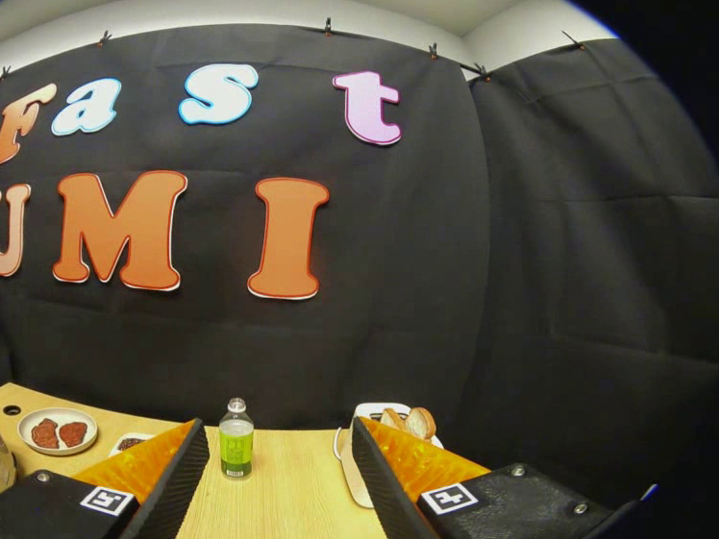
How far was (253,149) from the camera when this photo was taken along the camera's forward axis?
659 millimetres

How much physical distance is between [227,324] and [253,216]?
29.1 cm

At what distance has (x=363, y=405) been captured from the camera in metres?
0.57

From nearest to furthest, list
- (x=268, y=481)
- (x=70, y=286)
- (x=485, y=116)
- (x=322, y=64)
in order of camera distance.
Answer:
(x=268, y=481)
(x=70, y=286)
(x=322, y=64)
(x=485, y=116)

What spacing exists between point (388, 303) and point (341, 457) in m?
0.43

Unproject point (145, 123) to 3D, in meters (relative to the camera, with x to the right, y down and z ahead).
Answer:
(-0.498, -0.438, 0.558)

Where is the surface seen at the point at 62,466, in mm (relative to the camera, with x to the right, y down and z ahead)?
(-536, 445, 259)

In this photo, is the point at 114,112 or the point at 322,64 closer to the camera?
the point at 114,112

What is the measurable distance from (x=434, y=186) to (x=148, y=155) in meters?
0.75

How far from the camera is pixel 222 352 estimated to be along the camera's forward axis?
0.65m

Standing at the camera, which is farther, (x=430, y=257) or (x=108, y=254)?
(x=430, y=257)

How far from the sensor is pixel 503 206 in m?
0.84

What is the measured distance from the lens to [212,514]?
31.4 centimetres

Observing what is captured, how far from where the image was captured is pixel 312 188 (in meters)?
0.71

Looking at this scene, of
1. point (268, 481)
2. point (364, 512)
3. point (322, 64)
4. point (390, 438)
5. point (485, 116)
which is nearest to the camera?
point (390, 438)

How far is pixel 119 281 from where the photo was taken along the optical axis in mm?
566

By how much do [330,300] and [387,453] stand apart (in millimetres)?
631

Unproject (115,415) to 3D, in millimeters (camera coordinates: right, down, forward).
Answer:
(-593, 430, 520)

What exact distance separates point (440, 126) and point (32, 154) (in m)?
1.22

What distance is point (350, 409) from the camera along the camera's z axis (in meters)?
0.76

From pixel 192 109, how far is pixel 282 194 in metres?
0.36

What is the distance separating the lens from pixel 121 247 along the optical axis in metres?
0.56

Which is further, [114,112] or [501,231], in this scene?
[501,231]
